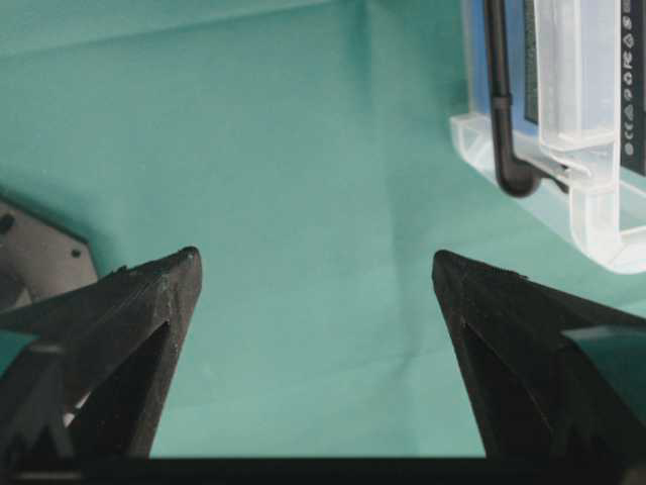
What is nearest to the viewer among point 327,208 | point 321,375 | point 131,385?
point 131,385

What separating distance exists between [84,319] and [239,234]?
29.7 centimetres

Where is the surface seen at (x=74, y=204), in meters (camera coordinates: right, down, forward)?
(-0.141, -0.020, 0.379)

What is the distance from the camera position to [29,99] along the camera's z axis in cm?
35.4

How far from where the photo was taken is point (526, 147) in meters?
0.301

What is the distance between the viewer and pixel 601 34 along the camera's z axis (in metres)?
0.226

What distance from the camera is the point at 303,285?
0.427 m

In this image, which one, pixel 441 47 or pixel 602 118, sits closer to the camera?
pixel 602 118

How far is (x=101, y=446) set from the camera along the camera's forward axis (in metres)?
0.124

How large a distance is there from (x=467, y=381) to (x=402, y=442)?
1.232 feet

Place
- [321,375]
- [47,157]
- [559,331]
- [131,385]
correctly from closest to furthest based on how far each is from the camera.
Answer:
1. [559,331]
2. [131,385]
3. [47,157]
4. [321,375]

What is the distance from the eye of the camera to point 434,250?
43.5 cm

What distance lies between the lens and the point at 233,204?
1.303ft

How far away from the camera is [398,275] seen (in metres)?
0.437

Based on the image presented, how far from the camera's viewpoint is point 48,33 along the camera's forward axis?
1.126ft

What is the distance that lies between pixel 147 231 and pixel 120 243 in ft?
0.059

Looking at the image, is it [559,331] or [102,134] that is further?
[102,134]

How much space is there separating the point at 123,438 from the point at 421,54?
31.4 cm

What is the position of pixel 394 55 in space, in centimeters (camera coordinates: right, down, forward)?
(4.8, -10.8, 38.0)

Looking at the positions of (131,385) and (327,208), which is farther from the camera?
(327,208)

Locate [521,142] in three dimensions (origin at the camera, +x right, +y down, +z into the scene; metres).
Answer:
(0.099, -0.045, 0.305)

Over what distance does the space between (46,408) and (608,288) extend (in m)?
0.460

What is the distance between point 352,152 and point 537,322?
0.300m
